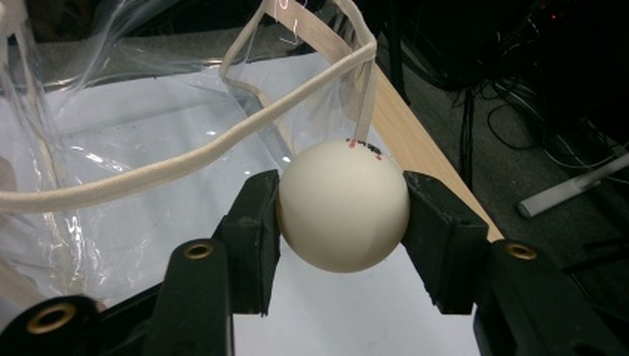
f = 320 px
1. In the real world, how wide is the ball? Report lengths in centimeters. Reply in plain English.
I'd say 3.6cm.
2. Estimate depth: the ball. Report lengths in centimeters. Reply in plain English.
The ball sits about 8.2cm away.
